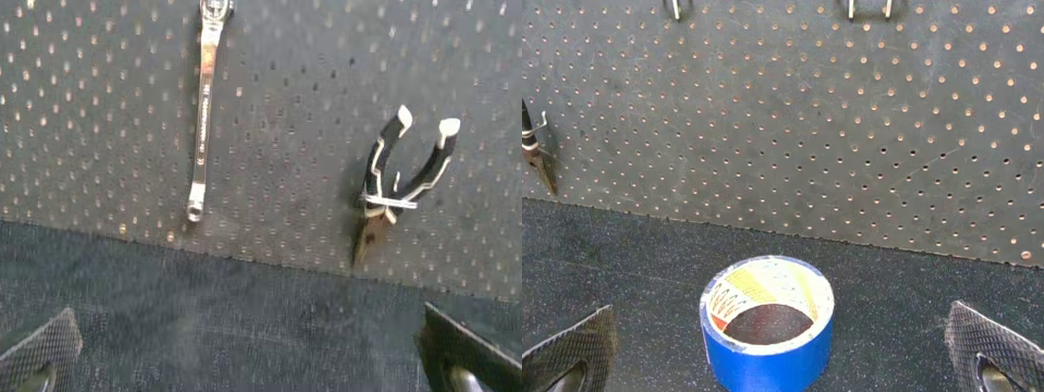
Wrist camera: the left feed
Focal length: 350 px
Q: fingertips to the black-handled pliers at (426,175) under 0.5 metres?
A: yes
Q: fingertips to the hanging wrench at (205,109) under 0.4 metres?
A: yes
